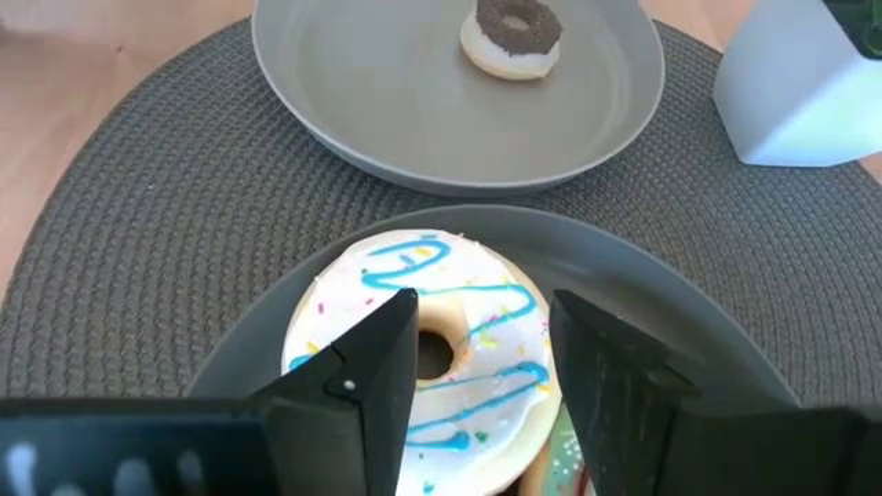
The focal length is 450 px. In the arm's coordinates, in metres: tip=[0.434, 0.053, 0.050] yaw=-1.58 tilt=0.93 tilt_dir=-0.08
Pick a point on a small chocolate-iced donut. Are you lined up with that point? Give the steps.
Small chocolate-iced donut: at (518, 22)
Spot straight below the gripper: (477, 343)
Offset right in the image ≈ 0.026 m
Offset up in the image ≈ 0.164 m
Image right, in the arm's axes = (cos(yaw), sin(yaw)) = (cos(-1.58), sin(-1.58)) = (-0.009, -1.000)
Image up, in the arm's axes = (-sin(yaw), cos(yaw)) = (1.000, -0.009)
Move = offset right × image right + offset up × image up = 0.026 × (-0.009, -1.000) + 0.164 × (1.000, -0.009) = (0.164, -0.027) m
Target = tip + move = (0.434, 0.053) + (0.164, -0.027) = (0.598, 0.026) m
Distance to move = √(0.164² + (-0.027)²) = 0.166 m
Lined up (within 0.02 m)? 0.166 ≥ 0.02, so no
